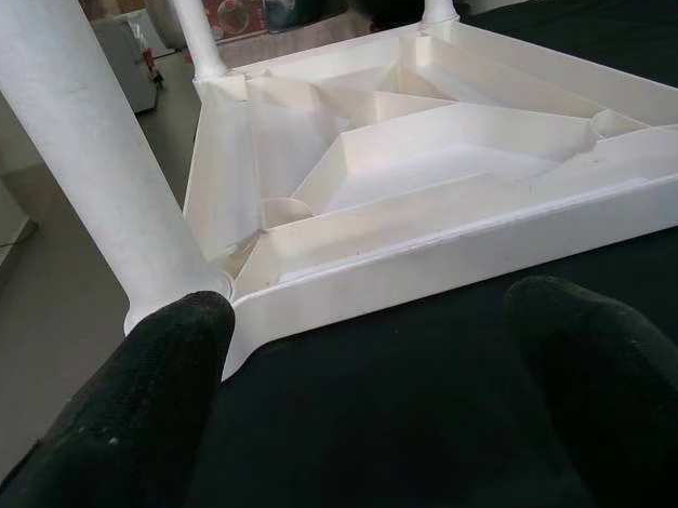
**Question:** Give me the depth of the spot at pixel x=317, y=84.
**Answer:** Approx. 48.3 centimetres.

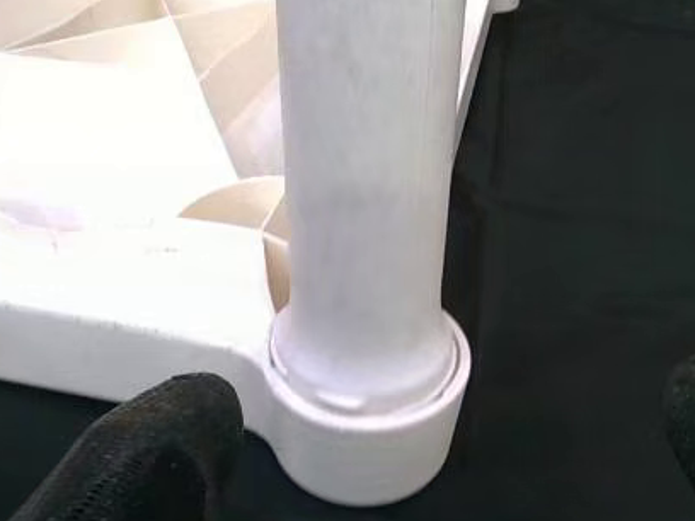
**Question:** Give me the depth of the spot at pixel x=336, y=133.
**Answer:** Approx. 14.1 centimetres.

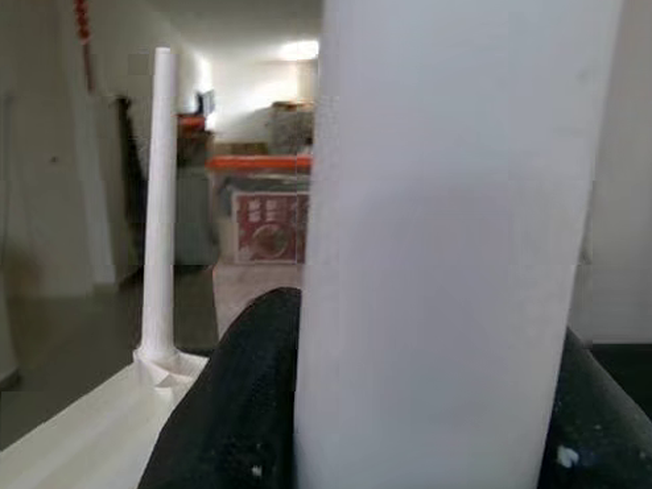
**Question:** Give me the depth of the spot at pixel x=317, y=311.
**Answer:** Approx. 6.0 centimetres.

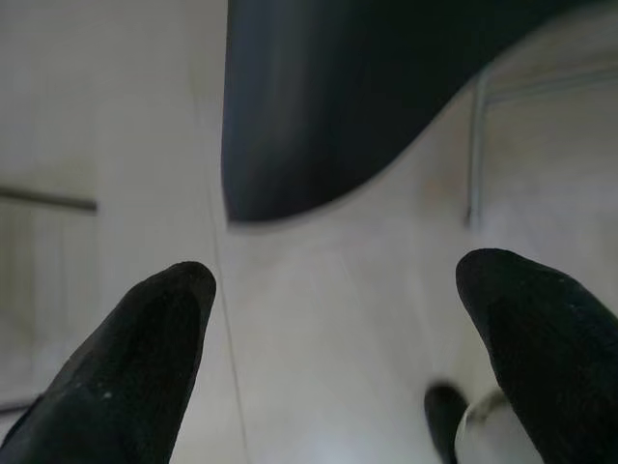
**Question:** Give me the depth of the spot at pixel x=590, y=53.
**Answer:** Approx. 83.5 centimetres.

